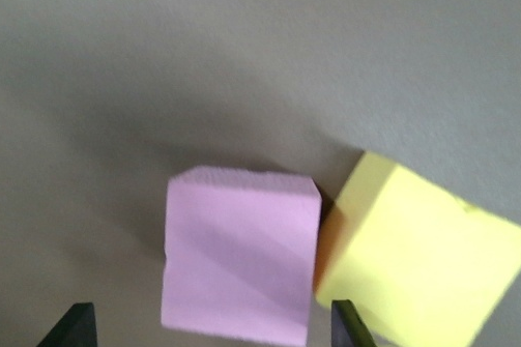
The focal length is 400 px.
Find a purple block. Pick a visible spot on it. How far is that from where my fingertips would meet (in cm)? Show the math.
Where the fingertips would meet: at (214, 306), depth ≈ 16.4 cm
Purple block: at (241, 226), depth ≈ 15.2 cm
Forward = object depth - fingertip depth = 15.2 - 16.4 = -1.2 cm
Right of the fingertips ≈ 1.1 cm
Down from the fingertips ≈ -3.5 cm
Distance = sqrt(forward^2 + right^2 + down^2) = sqrt((-1.2)^2 + 1.1^2 + (-3.5)^2) = 3.9 cm
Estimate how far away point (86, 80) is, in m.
0.216
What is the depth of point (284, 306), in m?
0.154
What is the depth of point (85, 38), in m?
0.214
